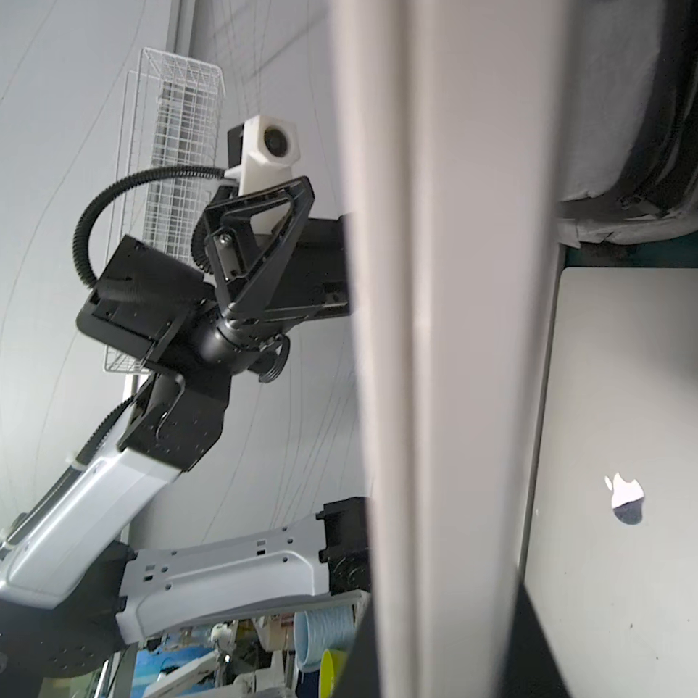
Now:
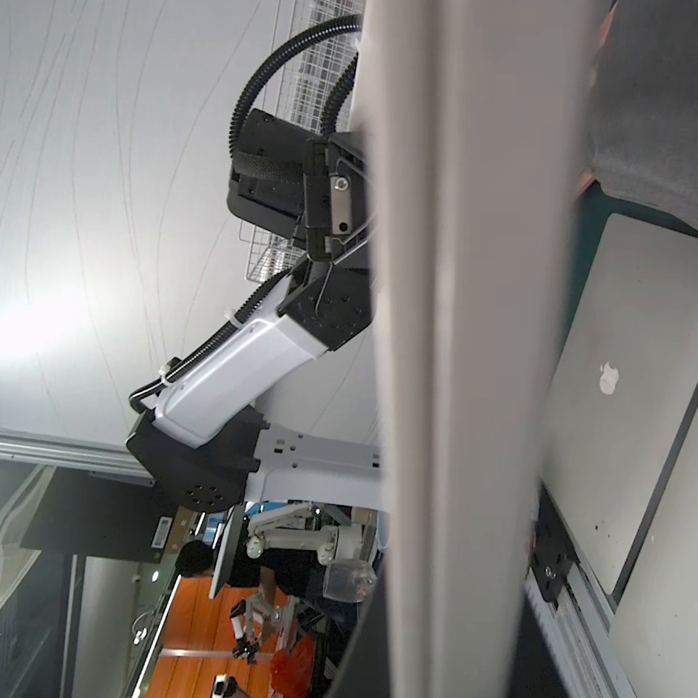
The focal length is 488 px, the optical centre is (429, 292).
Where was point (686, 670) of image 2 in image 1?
[585, 621]
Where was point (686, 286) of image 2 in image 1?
hidden
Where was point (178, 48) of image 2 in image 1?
[13, 157]
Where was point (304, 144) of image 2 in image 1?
moved
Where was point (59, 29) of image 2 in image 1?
out of view
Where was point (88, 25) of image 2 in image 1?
out of view
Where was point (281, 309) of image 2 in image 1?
moved
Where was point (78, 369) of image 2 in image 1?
out of view
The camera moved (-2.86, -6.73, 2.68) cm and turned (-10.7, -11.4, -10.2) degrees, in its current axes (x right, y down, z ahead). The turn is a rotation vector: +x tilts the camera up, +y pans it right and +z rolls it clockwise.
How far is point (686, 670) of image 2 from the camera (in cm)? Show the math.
Match in image 1: (585, 621)
Lens distortion: small, but non-square pixels can throw off triangulation
Depth by eye ~ 34.1 cm
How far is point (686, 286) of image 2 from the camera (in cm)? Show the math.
Match in image 1: hidden, so can't triangulate
Depth by eye ~ 42.3 cm
